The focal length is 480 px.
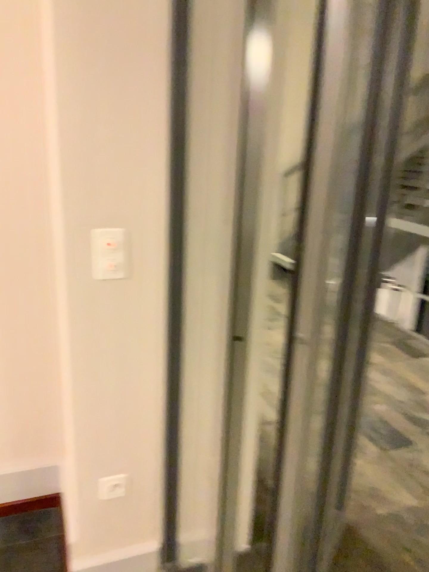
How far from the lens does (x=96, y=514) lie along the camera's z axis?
61.9 inches

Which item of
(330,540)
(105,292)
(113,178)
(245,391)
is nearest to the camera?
(245,391)

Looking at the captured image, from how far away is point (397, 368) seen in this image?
3.34 meters

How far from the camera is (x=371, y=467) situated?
230 cm

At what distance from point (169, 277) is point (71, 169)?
407 mm

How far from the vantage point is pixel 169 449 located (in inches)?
58.1

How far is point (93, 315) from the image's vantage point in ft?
4.45

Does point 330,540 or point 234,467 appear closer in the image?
point 234,467

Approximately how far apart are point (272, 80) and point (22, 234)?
1.17 m

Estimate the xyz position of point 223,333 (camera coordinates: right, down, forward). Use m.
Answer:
(0.03, 0.17, 1.48)

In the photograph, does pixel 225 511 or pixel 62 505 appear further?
pixel 62 505

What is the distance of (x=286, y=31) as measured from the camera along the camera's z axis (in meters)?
0.81

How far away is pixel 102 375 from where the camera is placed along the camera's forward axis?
142cm

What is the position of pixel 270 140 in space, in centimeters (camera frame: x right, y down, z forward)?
(10, -24, 83)

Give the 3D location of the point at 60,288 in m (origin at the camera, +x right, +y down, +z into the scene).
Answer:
(-0.42, 0.02, 1.29)

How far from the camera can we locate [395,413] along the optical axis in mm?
2771

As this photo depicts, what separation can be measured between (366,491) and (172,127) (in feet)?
5.89

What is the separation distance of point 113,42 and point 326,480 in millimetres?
1698

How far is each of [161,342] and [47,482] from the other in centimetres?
94

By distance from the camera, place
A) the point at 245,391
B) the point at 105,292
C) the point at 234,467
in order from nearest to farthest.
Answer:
the point at 245,391 < the point at 234,467 < the point at 105,292

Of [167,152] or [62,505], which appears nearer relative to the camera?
[167,152]

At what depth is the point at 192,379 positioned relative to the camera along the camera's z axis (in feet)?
4.67

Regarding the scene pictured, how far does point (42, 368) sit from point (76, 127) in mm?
963
